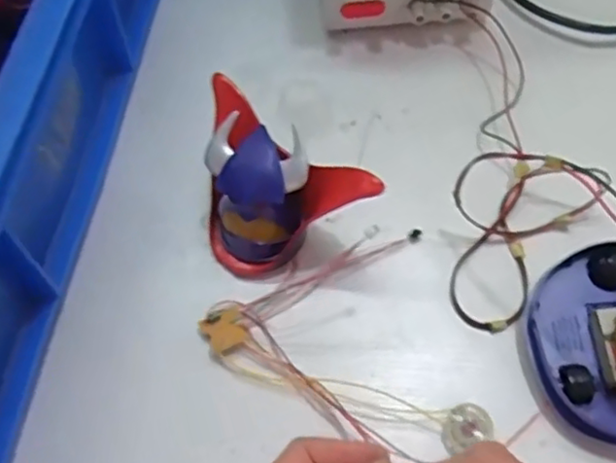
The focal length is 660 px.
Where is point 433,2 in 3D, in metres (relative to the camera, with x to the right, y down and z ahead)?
(0.092, -0.168, 0.481)

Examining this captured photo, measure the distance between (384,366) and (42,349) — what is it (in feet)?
0.663

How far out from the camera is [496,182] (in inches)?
17.07

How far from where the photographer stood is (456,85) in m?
0.476

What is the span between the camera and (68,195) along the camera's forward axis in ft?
1.344

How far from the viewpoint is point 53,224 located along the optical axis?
1.279ft

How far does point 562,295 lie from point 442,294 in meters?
0.069

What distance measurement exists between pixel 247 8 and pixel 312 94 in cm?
9.6

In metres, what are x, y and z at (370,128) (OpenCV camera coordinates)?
(0.045, -0.073, 0.466)

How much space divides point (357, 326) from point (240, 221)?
0.309ft

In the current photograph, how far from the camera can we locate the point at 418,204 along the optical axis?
0.434m

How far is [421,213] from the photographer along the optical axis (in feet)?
1.412

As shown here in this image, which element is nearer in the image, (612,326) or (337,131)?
(612,326)

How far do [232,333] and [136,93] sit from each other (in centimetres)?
19.7

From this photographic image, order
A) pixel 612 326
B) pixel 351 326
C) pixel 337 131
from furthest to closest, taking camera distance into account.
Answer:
pixel 337 131 > pixel 351 326 > pixel 612 326

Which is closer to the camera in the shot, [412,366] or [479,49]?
[412,366]

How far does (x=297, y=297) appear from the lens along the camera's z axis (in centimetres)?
40.0

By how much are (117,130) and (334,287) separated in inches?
7.58

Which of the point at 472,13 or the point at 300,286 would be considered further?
the point at 472,13

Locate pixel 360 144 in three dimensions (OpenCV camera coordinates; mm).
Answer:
(37, -61, 460)

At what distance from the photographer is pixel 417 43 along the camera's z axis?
1.651ft

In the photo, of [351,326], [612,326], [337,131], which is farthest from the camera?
[337,131]

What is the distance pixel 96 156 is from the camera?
44.3 centimetres
